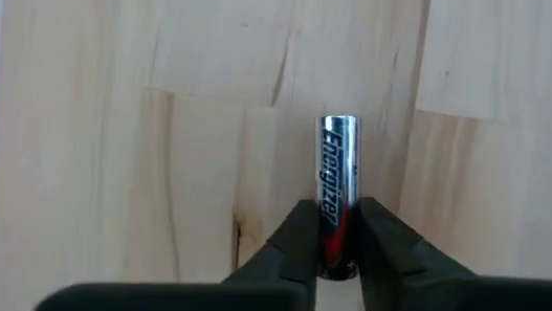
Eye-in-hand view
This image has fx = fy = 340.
**Who is nearer to the camera, point 269,102 or point 290,232? Tell me briefly.**
Point 290,232 is nearer.

**How far does point 219,54 lie from the point of view of this shot? Roughly is fine. Tell me briefly.**
Point 219,54 sits about 102 mm away.

**Range to point 490,129? Roughly is fine. Tell me briefly.**
Roughly 102 mm.

**how far away is point 394,289 from the camera in this shot
Roughly is fine. Tell me briefly.**
Roughly 70 mm from the viewpoint.

**If you stretched a string from point 219,54 straight to point 269,102, how long would it be? Roughly is fine. Tell me briefly.**
It comes to 20 mm.

